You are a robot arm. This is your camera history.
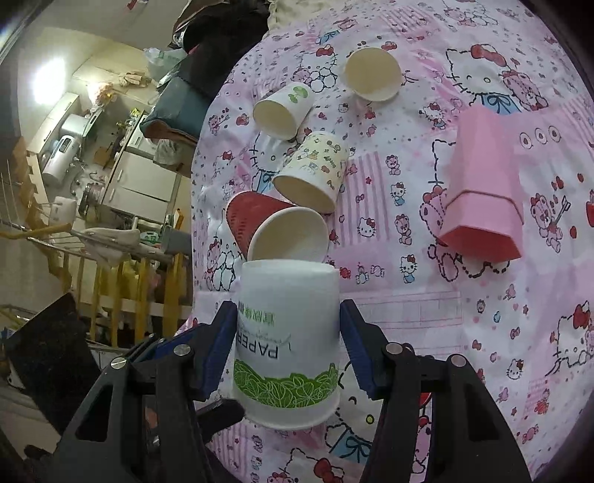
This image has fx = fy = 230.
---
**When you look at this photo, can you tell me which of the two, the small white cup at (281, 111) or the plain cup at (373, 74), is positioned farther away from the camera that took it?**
The small white cup is more distant.

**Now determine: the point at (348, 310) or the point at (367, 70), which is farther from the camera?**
Looks like the point at (367, 70).

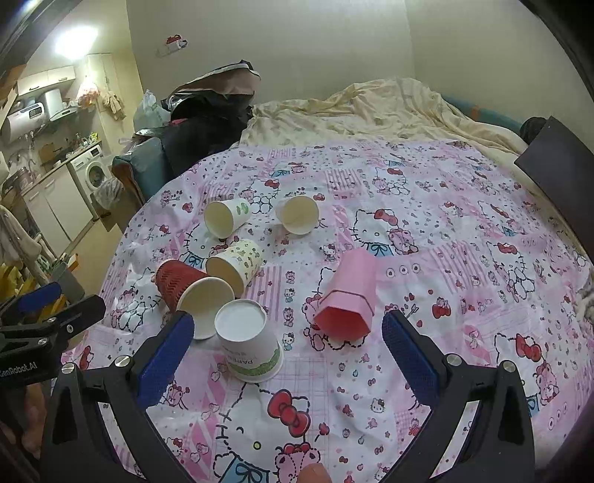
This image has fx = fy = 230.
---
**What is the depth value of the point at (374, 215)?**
The camera is 16.8 inches from the point at (374, 215).

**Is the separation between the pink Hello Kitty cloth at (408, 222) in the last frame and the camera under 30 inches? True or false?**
True

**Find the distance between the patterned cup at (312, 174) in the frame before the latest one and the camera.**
8.0 inches, roughly.

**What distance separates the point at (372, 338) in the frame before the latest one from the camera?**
About 3.5 inches.

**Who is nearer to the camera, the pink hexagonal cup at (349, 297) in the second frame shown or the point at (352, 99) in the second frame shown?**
The pink hexagonal cup at (349, 297) in the second frame shown is closer to the camera.

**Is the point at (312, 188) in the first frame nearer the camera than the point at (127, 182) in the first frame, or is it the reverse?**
the point at (312, 188) in the first frame

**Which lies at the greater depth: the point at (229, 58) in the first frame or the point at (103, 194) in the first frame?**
I'd go with the point at (103, 194) in the first frame.

